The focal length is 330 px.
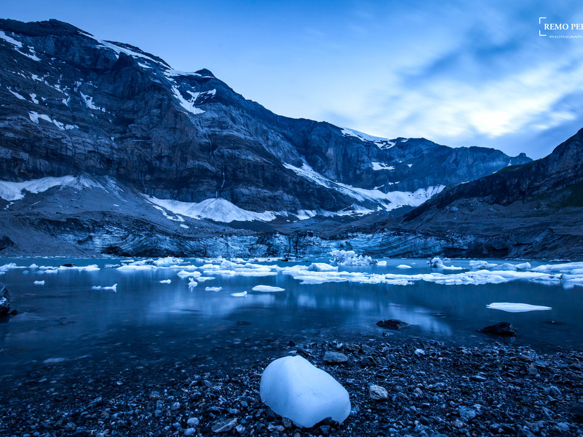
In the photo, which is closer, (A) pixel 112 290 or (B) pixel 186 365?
(B) pixel 186 365

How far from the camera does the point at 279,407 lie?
4.17 meters

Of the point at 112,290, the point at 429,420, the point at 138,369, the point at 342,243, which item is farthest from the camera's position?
the point at 342,243

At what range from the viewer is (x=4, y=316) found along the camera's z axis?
10651 millimetres

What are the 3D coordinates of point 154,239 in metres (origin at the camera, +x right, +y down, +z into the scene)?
(-23.84, 3.79, 56.97)

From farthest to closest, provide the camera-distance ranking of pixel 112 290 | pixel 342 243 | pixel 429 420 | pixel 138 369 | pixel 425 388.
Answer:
pixel 342 243
pixel 112 290
pixel 138 369
pixel 425 388
pixel 429 420

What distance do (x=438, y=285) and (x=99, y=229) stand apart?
2156 inches

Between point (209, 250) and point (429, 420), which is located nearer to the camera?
point (429, 420)

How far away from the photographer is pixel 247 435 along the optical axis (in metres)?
3.77

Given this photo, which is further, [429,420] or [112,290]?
[112,290]

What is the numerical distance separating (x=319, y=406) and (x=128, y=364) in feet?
14.0

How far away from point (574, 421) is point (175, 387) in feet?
17.8

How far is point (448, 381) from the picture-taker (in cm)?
536

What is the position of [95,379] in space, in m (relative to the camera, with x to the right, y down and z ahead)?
(-3.31, 2.73, 5.53)

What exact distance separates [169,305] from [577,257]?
5134 centimetres

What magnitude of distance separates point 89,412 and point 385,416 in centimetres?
386

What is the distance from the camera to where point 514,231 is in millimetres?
55822

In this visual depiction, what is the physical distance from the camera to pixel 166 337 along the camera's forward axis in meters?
8.53

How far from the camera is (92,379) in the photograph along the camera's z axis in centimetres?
552

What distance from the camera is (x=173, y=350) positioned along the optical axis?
7366 millimetres

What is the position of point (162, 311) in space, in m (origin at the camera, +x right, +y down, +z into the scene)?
(-4.87, 3.51, 12.36)

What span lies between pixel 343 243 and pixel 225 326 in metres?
48.7

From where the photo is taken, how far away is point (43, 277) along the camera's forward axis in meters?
23.2
